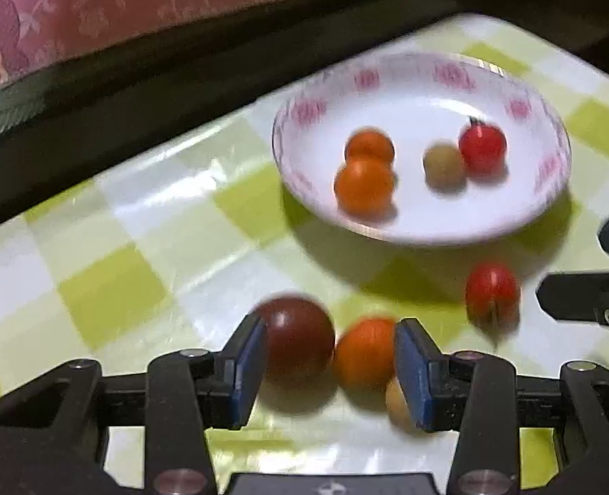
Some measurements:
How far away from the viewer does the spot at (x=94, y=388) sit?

87 mm

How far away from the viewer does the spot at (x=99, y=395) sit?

88 mm

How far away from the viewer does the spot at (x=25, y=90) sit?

307 mm

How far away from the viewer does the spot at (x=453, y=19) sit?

426 mm

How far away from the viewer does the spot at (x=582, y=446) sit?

66 mm

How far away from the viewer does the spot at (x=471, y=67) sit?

338 mm

